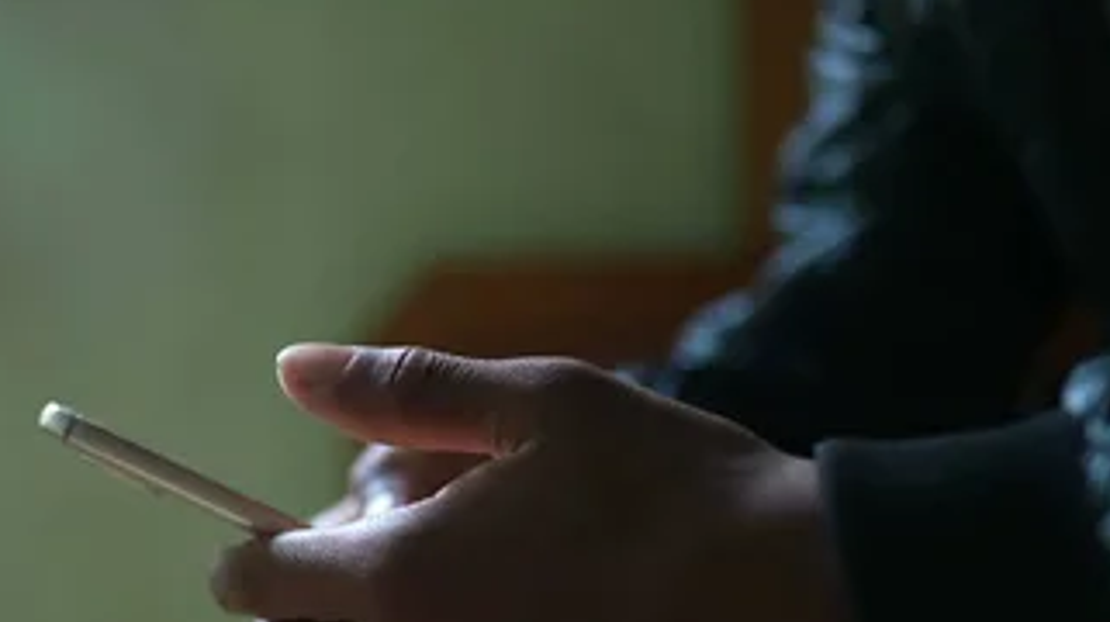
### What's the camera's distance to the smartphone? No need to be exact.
Approx. 604mm.

